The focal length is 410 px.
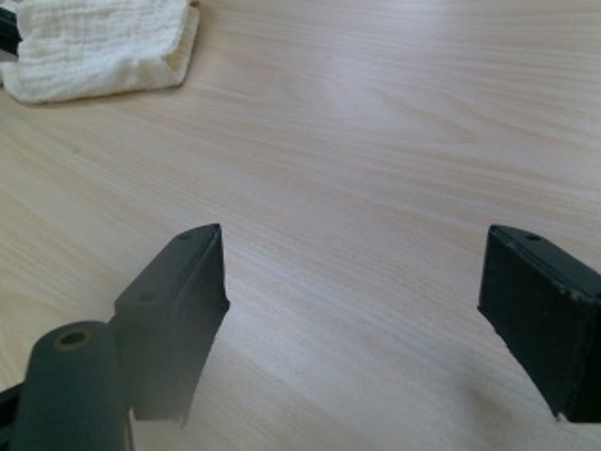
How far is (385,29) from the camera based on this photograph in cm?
25.6

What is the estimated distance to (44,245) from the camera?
201 mm

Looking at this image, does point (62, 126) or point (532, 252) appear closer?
point (532, 252)

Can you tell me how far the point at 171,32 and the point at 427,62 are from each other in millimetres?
179

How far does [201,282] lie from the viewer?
0.08m

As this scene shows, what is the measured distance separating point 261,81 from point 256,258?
131mm

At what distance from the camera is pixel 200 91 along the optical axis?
259 millimetres

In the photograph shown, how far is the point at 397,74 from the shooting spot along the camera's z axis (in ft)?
0.73

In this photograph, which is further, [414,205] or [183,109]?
[183,109]

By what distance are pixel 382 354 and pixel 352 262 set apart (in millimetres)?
38

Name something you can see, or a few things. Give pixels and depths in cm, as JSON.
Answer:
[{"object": "cloth", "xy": [96, 44], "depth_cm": 30.7}]

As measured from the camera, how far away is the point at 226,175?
0.665 ft

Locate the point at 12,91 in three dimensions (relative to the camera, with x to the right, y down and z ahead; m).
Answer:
(-0.211, -0.099, 0.305)

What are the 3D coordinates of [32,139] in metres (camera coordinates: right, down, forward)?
(-0.172, -0.055, 0.267)

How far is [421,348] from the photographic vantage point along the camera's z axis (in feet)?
0.42

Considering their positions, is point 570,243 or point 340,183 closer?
point 570,243

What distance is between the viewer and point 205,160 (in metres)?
0.21
